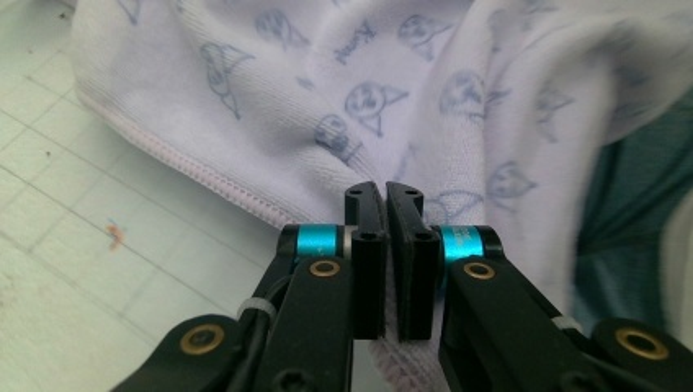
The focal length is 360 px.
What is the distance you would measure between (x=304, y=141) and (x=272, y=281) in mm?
69

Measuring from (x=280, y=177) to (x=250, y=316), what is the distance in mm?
72

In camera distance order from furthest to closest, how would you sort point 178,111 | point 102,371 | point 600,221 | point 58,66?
point 600,221 > point 58,66 > point 178,111 > point 102,371

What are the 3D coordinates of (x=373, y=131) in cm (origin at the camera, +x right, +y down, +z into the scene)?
(1.1, -2.8, 15.3)

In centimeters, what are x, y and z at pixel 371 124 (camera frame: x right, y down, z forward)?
(1.1, -3.1, 15.5)

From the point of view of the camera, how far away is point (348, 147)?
13.3cm

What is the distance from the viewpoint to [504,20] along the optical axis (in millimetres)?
168

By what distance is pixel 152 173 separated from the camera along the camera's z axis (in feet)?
0.49

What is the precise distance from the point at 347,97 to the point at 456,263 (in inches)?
4.23

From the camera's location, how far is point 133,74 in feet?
0.45

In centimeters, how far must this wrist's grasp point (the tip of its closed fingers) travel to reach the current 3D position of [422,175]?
3.2

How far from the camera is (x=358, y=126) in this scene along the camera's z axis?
154 millimetres

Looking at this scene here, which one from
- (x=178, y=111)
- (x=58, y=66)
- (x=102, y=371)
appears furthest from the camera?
(x=58, y=66)

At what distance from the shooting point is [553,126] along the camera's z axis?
0.477 ft

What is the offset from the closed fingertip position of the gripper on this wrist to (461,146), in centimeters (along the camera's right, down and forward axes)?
(3.2, -2.5, 1.3)

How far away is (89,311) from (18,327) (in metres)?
0.02

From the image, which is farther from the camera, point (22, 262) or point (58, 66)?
point (58, 66)

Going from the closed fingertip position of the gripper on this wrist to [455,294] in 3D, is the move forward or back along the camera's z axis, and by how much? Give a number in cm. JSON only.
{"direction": "back", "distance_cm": 4.4}

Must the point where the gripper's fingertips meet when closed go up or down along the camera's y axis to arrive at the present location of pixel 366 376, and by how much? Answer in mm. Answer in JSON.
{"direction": "down", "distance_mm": 45}

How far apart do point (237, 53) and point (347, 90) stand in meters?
0.05

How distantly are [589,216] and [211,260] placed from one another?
0.960 ft

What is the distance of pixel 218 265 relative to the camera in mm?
135

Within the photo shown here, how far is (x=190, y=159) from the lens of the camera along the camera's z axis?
0.13 meters

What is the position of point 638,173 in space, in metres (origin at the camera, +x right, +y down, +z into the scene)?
(0.226, -0.017, 0.272)

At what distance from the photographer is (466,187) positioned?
11.9cm

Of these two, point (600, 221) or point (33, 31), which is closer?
point (33, 31)

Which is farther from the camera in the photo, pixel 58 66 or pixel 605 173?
pixel 605 173
